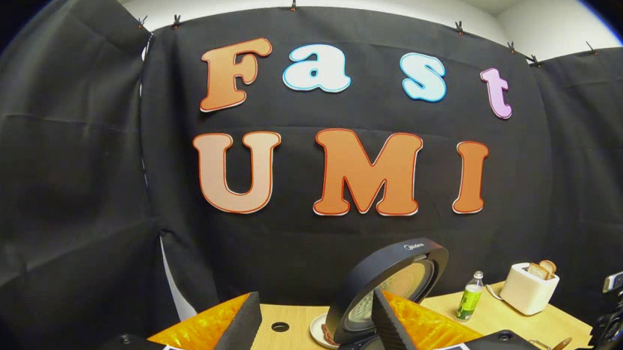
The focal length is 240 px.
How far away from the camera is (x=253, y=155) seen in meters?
0.805

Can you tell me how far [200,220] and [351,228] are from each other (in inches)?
24.11

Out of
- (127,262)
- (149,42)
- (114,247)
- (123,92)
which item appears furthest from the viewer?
(149,42)

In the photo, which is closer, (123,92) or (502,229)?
(123,92)

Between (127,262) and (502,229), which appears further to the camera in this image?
(502,229)

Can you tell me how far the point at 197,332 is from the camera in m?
0.084

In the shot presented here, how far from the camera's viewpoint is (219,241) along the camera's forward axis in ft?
2.756

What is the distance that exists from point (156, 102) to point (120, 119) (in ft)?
0.617

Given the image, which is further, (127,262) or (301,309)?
(301,309)

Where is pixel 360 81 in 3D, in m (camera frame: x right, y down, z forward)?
(0.175, -0.385, 0.787)

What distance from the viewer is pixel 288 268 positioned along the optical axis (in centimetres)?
82.0

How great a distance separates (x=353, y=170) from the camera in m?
0.789

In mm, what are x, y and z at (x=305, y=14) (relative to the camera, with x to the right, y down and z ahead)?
(-24, -769, 790)

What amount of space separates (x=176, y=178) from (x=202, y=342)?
920mm

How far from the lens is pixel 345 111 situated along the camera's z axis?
79.1 cm

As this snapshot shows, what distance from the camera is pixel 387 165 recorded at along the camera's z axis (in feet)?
2.574

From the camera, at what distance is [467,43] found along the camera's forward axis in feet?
2.542

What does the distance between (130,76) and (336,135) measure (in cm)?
88.6

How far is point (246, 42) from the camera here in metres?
0.794

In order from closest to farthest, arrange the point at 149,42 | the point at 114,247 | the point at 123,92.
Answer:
the point at 114,247 < the point at 123,92 < the point at 149,42

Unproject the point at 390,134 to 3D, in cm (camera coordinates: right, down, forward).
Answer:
(27.2, -16.3, 78.3)

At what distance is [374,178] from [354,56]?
0.521 m

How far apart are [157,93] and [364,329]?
3.698 ft
